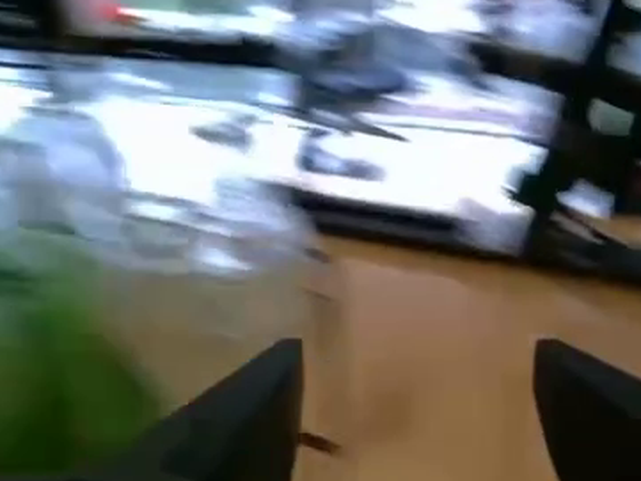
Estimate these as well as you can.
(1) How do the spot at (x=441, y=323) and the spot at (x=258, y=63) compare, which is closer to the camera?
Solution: The spot at (x=441, y=323)
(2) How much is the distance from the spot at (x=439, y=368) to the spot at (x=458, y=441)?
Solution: 87 millimeters
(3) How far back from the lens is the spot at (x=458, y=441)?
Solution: 452 millimeters
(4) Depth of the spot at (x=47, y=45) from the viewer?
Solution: 2322 millimeters
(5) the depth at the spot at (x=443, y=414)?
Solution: 478 millimeters
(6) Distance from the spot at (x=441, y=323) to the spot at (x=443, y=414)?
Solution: 124 millimeters
